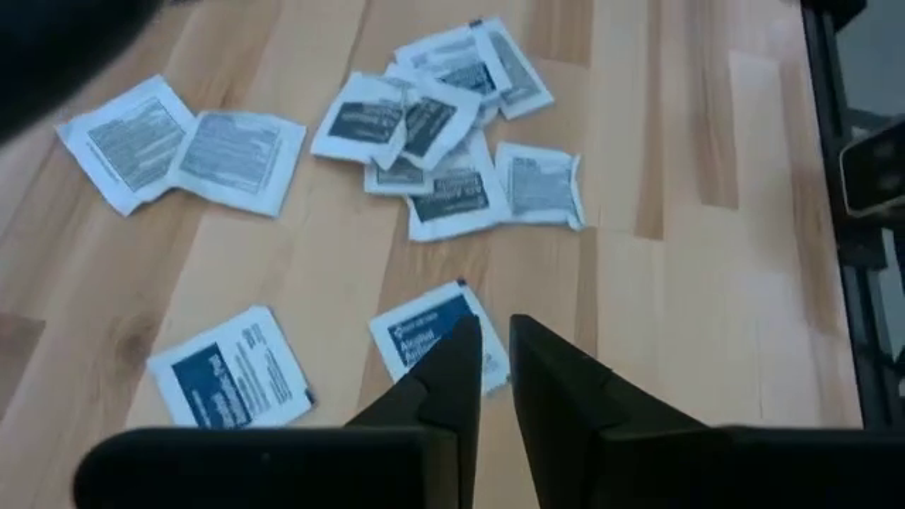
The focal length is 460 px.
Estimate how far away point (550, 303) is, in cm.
21.2
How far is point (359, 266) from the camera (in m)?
0.208
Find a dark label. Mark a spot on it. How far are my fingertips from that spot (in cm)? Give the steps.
Where the fingertips would meet: at (497, 338), depth ≈ 11.0 cm
Dark label: at (365, 122), depth ≈ 21.9 cm
Ahead = object depth - fingertip depth = 21.9 - 11.0 = 10.9 cm
Right of the fingertips ≈ -5.3 cm
Down from the fingertips ≈ -8.4 cm
Straight-line distance = √(ahead² + right² + down²) = √(10.9² + (-5.3)² + (-8.4)²) = 14.7 cm
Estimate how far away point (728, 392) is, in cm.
20.8
